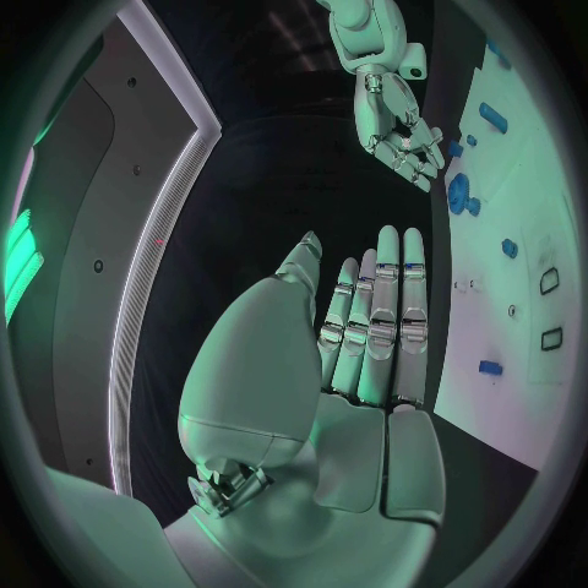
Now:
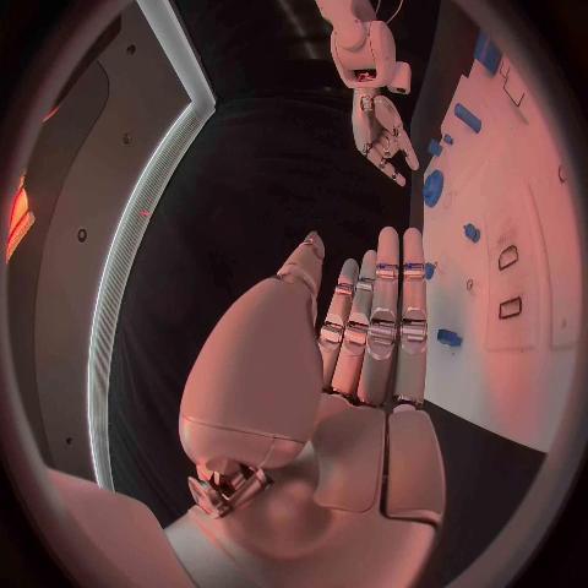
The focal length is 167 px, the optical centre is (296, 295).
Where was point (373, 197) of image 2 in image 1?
[389, 206]
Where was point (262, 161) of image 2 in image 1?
[273, 180]
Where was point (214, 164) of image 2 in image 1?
[225, 189]
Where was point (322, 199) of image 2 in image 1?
[338, 214]
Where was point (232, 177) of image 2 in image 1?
[243, 200]
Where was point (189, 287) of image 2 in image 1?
[206, 315]
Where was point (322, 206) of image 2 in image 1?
[338, 221]
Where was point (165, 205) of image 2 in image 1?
[179, 232]
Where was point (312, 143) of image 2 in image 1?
[322, 157]
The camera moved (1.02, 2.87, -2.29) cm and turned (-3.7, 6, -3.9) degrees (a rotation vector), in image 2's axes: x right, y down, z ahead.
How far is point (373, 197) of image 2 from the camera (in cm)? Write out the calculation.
Match in image 1: (389, 206)
Lens distortion: too large to triangulate
Depth ≈ 57.5 cm
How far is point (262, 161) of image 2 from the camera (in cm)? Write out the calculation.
Match in image 1: (273, 180)
Lens distortion: too large to triangulate
Depth ≈ 72.3 cm
